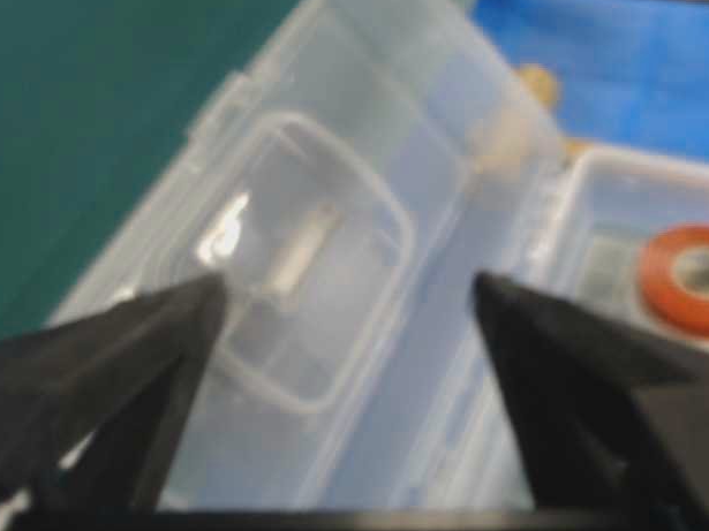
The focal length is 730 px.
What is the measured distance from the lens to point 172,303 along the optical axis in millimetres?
136

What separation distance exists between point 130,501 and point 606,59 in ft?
1.844

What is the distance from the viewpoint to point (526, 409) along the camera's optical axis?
0.446 feet

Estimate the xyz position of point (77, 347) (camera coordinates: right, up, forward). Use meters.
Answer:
(-0.041, -0.012, 0.109)

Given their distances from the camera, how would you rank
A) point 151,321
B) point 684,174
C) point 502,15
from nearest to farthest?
1. point 151,321
2. point 684,174
3. point 502,15

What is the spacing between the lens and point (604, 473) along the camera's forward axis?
12.5 centimetres

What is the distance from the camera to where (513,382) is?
0.142 meters

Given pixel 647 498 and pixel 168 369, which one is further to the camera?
pixel 168 369

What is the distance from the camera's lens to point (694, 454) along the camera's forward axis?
8.8 cm

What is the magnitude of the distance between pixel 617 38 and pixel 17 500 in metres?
0.610

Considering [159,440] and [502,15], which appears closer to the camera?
[159,440]

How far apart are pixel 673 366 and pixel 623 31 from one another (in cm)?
57.1

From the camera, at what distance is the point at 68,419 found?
95mm

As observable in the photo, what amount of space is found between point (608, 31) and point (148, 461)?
58.3cm

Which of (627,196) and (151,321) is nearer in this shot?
(151,321)

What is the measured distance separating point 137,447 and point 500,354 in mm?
72

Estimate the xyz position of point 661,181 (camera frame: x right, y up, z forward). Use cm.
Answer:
(18.3, 5.0, 44.0)

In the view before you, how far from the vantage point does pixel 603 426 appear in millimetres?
98

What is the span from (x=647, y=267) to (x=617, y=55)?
0.240 m

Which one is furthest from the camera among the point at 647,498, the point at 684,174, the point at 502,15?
the point at 502,15

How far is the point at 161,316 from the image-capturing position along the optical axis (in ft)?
0.418

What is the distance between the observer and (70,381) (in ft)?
0.314

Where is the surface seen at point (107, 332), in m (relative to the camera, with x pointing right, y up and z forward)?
(-0.039, -0.011, 0.117)
